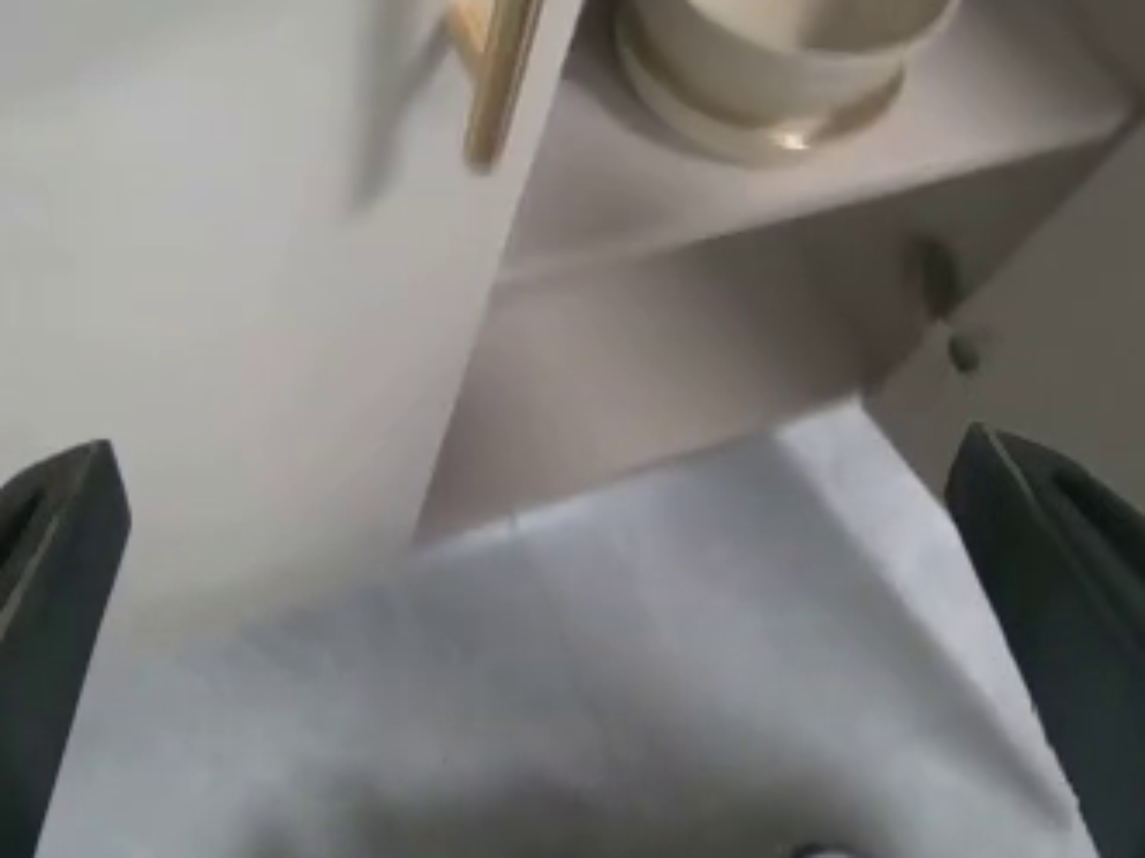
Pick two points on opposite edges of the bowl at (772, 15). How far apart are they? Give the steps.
Real size ≈ 15.0 cm
Edges: (620, 15), (953, 15)
Size in pixels = 953 - 620 = 333 px
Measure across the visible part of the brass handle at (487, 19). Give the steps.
Real size ≈ 2.2 cm
Edges: (446, 8), (533, 31)
Size in pixels = sqrt((533 - 446)^2 + (31 - 8)^2) = 90 px
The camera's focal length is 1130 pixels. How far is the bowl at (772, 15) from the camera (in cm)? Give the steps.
Depth = focal length * real size / size in pixels = 1130 * 15.0 / 333 = 50.9 cm
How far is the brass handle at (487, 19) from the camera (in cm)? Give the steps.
Depth = focal length * real size / size in pixels = 1130 * 2.2 / 90 = 27.6 cm
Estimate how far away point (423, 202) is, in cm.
34.6
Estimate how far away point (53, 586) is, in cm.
11.4
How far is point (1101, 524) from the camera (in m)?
0.12
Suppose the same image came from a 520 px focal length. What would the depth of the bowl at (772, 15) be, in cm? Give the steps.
Depth = focal length * real size / size in pixels = 520 * 15.0 / 333 = 23.4 cm
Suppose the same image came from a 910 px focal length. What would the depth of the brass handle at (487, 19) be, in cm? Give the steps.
Depth = focal length * real size / size in pixels = 910 * 2.2 / 90 = 22.2 cm
